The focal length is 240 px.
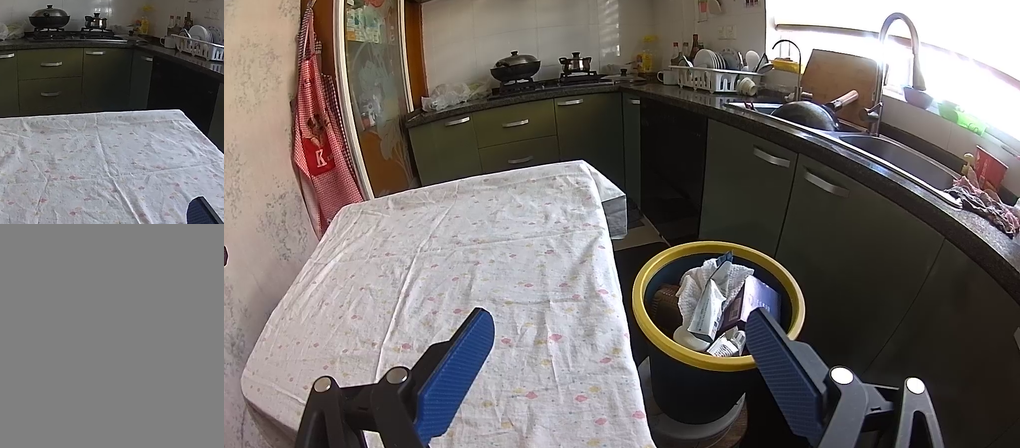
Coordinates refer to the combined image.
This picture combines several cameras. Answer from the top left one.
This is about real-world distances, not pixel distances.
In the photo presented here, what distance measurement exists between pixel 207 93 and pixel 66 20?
1.202m

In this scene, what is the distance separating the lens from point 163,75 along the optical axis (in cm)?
155.9

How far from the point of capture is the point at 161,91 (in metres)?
1.588

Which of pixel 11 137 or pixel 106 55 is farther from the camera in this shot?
pixel 106 55

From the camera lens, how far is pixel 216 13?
1.702 meters

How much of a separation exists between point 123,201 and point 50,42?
1.448 metres

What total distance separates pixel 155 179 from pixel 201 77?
0.960m

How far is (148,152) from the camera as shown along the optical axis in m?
0.522

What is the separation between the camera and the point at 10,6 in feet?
6.016

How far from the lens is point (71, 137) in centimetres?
54.7

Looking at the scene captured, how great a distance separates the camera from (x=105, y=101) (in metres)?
1.941

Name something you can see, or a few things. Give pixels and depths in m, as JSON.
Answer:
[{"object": "table", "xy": [88, 159], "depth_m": 0.473}]

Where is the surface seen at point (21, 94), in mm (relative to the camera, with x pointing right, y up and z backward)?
(-638, 132, -1644)

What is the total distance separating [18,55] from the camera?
5.045ft

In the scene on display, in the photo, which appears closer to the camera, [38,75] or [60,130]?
[60,130]

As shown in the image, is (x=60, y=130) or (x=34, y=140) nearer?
(x=34, y=140)

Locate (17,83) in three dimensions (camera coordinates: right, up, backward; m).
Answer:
(-0.651, 0.206, -1.606)

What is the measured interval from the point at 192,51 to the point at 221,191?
54.73 inches
